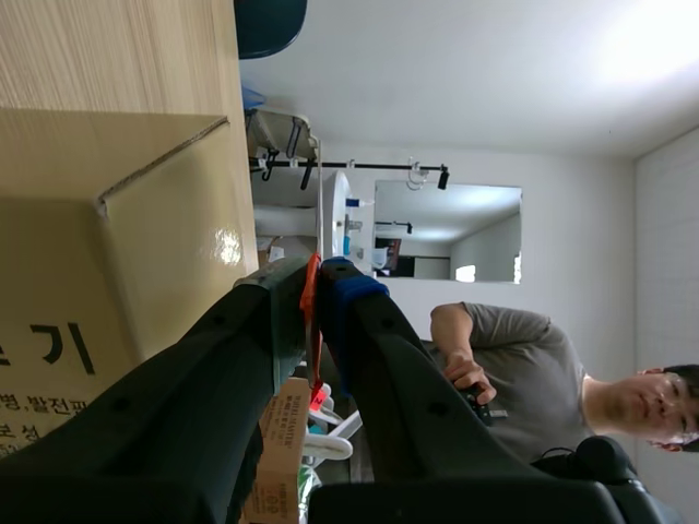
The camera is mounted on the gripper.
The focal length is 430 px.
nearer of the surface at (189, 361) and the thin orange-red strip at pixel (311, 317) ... The surface at (189, 361).
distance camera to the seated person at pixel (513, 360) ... 976 mm.
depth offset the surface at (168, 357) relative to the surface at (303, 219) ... -2272 mm.
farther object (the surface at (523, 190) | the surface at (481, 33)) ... The surface at (523, 190).
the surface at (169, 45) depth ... 337 mm.
